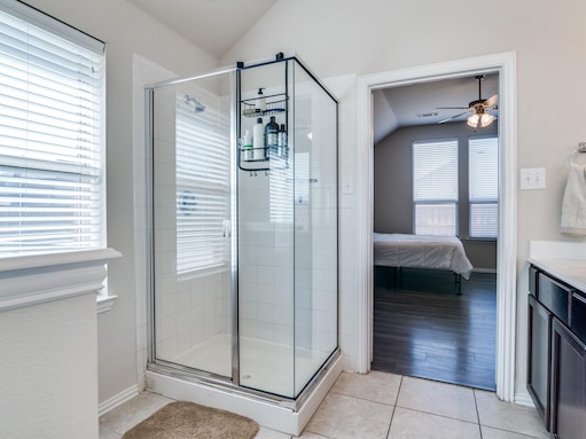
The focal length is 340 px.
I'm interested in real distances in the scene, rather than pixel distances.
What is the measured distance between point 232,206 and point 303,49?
4.52ft

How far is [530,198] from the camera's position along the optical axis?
2.04 meters

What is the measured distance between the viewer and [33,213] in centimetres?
158

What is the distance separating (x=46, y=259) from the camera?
62 centimetres

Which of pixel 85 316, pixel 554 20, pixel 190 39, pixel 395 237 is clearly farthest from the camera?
pixel 395 237

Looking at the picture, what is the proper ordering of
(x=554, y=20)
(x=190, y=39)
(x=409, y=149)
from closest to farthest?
(x=554, y=20) → (x=190, y=39) → (x=409, y=149)

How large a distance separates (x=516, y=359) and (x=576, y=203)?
0.98 m

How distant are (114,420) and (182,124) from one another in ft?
6.28

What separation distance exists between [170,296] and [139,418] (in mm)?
754

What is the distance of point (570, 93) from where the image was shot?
1.95 meters

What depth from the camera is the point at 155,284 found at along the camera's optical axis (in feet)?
7.38

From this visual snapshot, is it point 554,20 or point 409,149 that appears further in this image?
point 409,149

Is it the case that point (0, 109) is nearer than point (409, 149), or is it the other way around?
point (0, 109)

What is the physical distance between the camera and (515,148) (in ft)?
6.70

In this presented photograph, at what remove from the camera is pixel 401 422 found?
1.88 m

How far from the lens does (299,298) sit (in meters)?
2.36

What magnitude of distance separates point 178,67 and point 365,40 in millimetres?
1362

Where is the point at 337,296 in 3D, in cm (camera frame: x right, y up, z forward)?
(33, -57, 251)

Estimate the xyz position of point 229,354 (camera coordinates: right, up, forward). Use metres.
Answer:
(-0.45, -0.96, 2.39)

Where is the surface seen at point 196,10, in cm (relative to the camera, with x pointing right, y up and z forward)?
(-67, 145, 230)

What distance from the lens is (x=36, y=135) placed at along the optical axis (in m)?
1.58

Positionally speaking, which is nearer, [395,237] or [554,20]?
[554,20]

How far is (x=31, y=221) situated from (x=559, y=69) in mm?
2931
